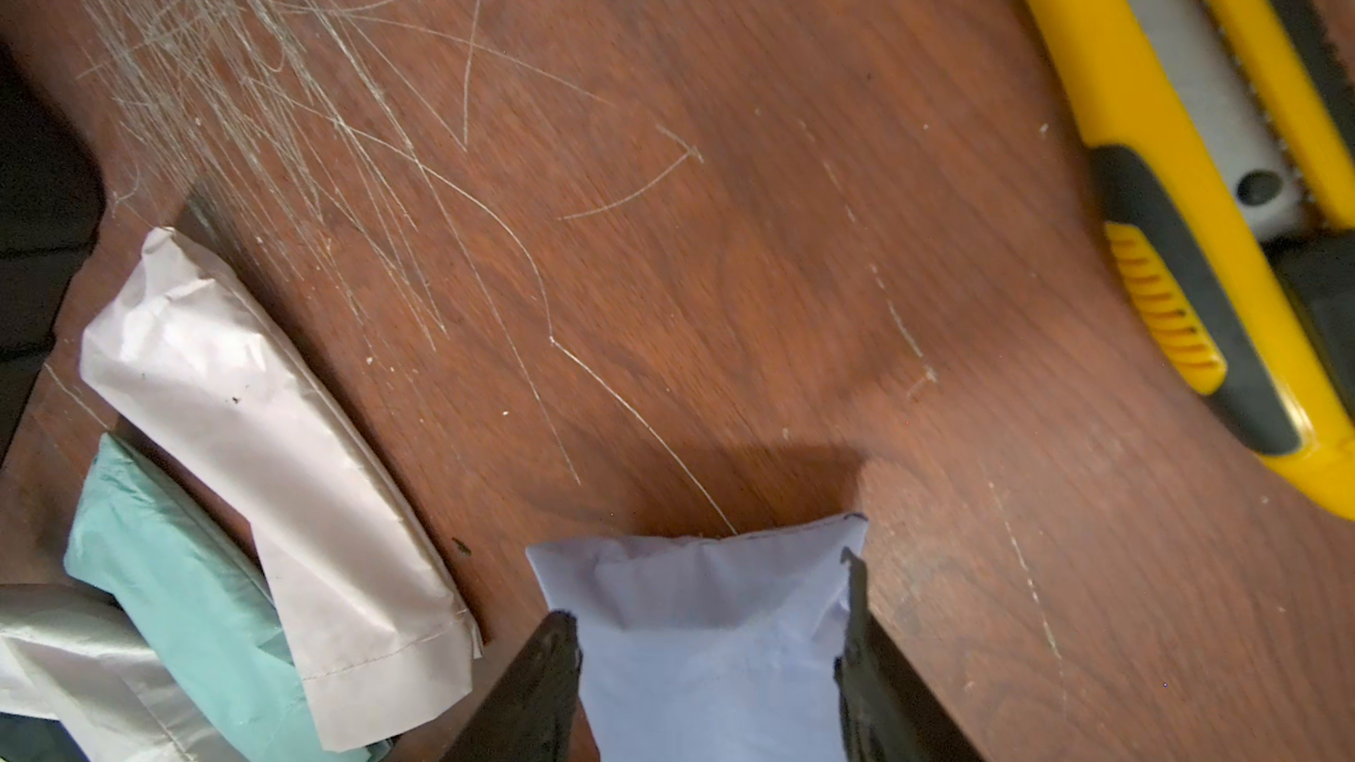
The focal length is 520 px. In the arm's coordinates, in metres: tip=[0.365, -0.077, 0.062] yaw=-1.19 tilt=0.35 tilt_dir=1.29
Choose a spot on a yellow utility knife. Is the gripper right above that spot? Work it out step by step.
Yellow utility knife: pixel (1287, 293)
Spot straight below the gripper: (775, 493)
Gap right in the picture ≈ 0.088 m
Gap up in the picture ≈ 0.061 m
Picture right, in the arm's axes = (cos(yaw), sin(yaw)) = (cos(-1.19), sin(-1.19)) = (0.372, -0.928)
Picture up, in the arm's axes = (-sin(yaw), cos(yaw)) = (0.928, 0.372)
Move = gap right · picture right + gap up · picture up = 0.088 · (0.372, -0.928) + 0.061 · (0.928, 0.372) = (0.089, -0.059) m
Goal = tip + move = (0.365, -0.077) + (0.089, -0.059) = (0.454, -0.136) m
Length of the move = √(0.089² + (-0.059)²) = 0.107 m
Lined up (within 0.02 m)? 0.107 ≥ 0.02, so no
